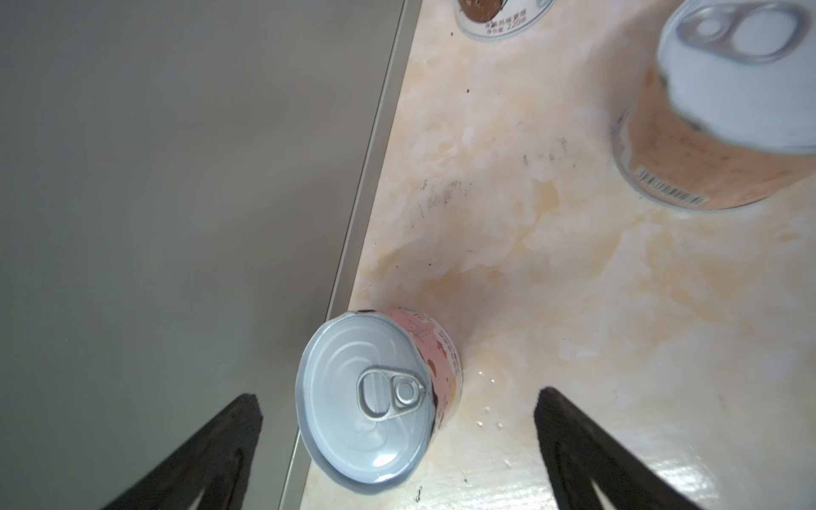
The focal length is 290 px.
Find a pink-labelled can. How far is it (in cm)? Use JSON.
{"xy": [378, 386], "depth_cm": 13.4}
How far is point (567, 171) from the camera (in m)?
0.17
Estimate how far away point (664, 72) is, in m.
0.11
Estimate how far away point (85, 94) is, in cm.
8.3
